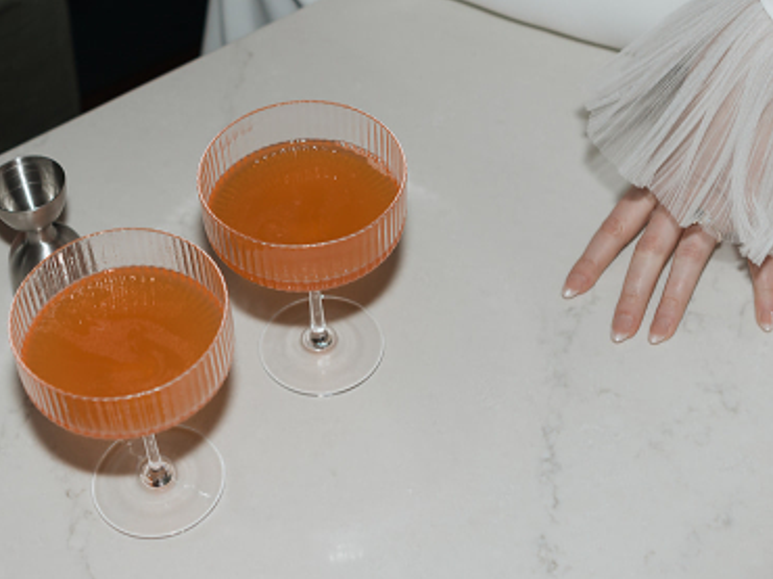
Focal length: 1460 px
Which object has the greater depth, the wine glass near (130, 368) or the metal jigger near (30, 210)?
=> The metal jigger
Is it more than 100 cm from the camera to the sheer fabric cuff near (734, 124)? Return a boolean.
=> False
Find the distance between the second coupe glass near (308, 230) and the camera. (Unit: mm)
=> About 697 mm
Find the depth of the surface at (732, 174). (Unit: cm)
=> About 71.5 cm
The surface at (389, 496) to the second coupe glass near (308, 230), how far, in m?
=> About 0.129 m
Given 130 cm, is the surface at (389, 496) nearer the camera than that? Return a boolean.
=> True
